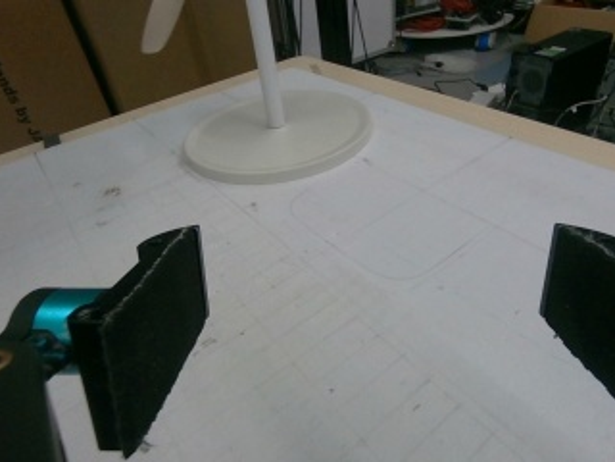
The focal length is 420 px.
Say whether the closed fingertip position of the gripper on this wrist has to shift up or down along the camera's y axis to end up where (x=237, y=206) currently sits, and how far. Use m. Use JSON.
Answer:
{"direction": "up", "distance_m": 0.030}

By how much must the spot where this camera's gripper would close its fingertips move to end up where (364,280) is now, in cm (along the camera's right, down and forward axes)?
(2.3, 2.4, 16.7)

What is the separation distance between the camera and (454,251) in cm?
28.8

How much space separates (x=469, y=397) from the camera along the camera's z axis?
0.202 meters

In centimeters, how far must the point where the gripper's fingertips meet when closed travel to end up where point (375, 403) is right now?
12.6

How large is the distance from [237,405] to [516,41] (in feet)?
9.567

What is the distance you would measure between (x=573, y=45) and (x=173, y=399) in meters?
1.705

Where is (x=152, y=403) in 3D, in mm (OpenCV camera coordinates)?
(-28, 32, 77)

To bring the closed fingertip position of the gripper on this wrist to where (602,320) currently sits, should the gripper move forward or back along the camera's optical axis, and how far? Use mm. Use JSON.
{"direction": "back", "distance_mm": 35}

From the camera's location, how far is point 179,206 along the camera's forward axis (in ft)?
1.264

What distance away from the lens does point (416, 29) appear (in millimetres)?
2397

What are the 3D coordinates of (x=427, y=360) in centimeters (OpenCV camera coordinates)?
(6.5, 7.0, 22.3)

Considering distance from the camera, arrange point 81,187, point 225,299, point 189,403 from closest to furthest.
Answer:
point 189,403 < point 225,299 < point 81,187

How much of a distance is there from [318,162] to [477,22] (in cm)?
260.2

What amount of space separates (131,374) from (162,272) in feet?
0.065

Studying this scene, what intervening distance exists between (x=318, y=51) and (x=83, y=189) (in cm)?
121.1

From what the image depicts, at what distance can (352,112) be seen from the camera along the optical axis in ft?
1.549

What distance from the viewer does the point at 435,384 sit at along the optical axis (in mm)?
211

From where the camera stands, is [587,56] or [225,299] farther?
[587,56]

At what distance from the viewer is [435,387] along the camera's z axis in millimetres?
210

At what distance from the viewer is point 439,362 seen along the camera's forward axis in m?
0.220

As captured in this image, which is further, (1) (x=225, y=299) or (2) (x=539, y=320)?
(1) (x=225, y=299)

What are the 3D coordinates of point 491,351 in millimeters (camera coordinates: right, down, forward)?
(100, 65, 221)

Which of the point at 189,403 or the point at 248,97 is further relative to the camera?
the point at 248,97

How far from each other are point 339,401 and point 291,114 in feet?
1.169

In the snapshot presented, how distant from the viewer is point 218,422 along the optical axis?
21.4 centimetres

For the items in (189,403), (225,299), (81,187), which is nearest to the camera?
(189,403)
